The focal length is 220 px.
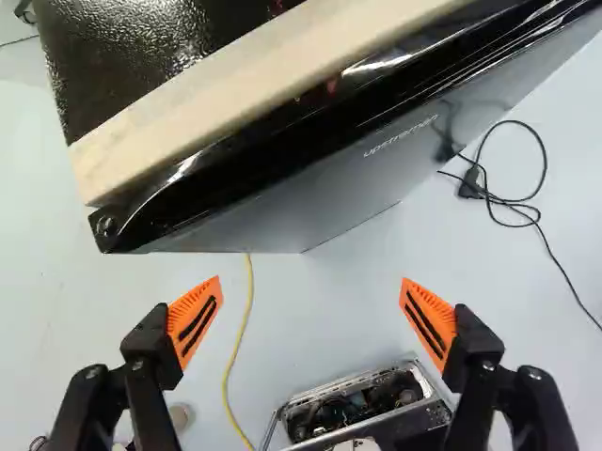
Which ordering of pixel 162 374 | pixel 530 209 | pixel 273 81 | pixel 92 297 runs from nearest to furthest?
pixel 162 374 < pixel 273 81 < pixel 530 209 < pixel 92 297

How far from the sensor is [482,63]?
155mm

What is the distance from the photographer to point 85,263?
3.354 ft

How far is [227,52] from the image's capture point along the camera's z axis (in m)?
0.150

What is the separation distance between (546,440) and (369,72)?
19.6 cm

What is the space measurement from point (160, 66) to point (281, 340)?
925mm

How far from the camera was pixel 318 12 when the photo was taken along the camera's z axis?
14.5 centimetres

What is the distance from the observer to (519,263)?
852 mm

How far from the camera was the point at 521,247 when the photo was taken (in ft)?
2.808

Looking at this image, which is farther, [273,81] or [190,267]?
[190,267]

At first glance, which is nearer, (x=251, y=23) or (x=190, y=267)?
(x=251, y=23)

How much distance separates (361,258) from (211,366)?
0.757m

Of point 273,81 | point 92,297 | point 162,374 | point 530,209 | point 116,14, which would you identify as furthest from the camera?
point 92,297

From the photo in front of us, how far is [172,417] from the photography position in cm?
85.5

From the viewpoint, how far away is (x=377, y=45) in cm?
14.2

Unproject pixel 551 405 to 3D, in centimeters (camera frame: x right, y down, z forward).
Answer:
(9.7, 6.8, 8.4)

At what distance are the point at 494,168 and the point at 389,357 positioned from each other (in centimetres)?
85.6

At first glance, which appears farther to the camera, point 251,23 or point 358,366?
point 358,366

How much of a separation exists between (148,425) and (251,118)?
0.163 metres

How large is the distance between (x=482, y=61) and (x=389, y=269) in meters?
0.810

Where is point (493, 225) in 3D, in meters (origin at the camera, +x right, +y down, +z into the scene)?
(0.722, -0.038, 0.875)

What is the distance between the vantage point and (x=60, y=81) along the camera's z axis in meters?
0.166

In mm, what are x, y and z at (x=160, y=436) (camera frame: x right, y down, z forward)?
(-53, 72, 78)
